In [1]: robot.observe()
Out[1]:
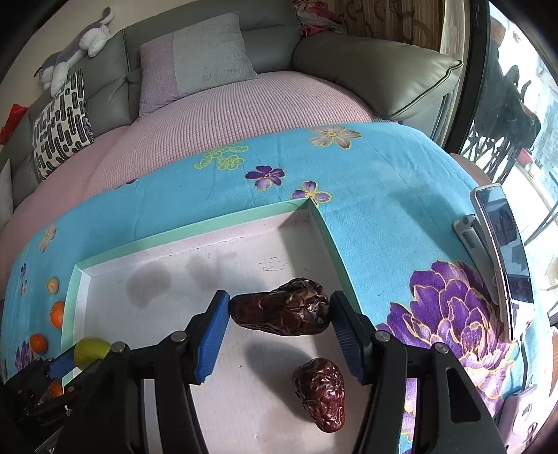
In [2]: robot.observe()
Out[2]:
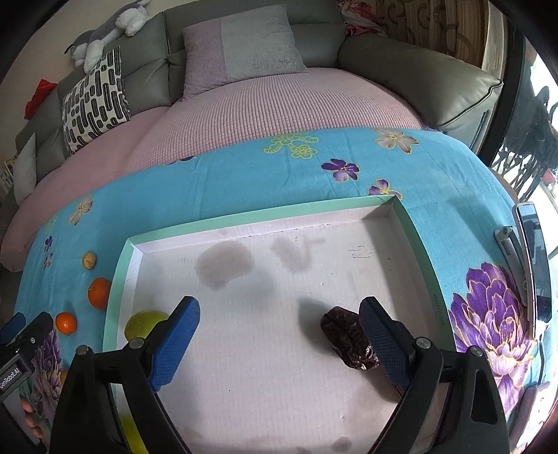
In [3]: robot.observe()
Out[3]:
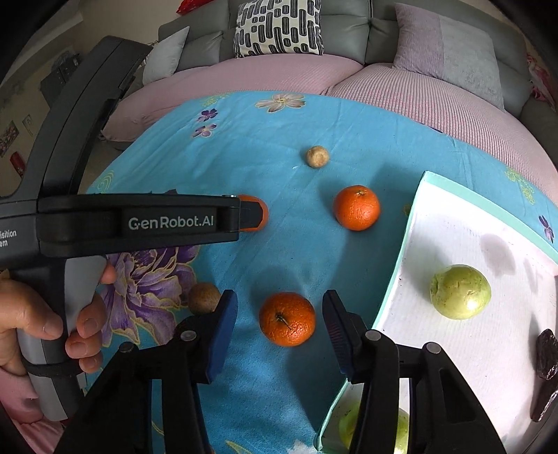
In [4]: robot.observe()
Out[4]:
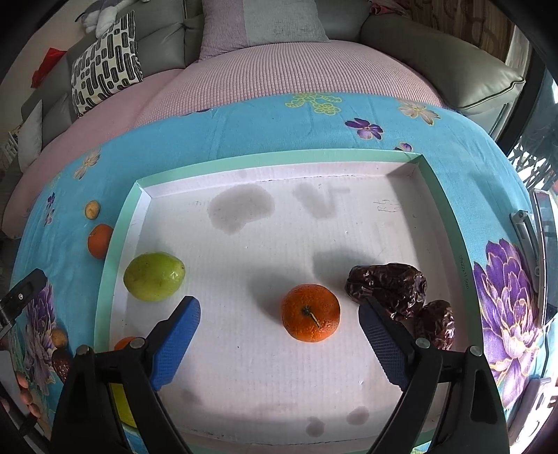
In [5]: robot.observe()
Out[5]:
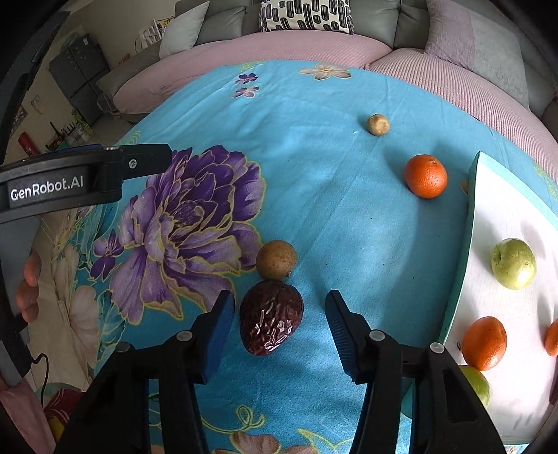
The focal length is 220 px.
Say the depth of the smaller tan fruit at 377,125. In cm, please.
The camera is 17.6 centimeters from the smaller tan fruit at 377,125.
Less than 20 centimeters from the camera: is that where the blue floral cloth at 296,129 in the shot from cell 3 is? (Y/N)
N
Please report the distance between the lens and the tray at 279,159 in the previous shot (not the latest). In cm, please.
Approximately 17.6 centimeters.
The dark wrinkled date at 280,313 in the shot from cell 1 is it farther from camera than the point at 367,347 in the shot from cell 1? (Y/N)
Y
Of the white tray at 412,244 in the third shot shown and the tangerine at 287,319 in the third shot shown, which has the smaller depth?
The tangerine sits closer.
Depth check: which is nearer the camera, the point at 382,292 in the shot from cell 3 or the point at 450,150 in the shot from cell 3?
The point at 382,292 in the shot from cell 3 is closer to the camera.
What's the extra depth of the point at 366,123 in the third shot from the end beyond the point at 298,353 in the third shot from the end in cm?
I'd say 12.1 centimeters.
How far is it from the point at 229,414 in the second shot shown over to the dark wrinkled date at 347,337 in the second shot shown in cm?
Close to 11.1 centimeters.
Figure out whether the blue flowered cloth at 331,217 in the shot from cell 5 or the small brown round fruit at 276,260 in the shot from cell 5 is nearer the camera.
The small brown round fruit, by the look of it.
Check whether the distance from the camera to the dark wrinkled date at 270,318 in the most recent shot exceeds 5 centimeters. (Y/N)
Y
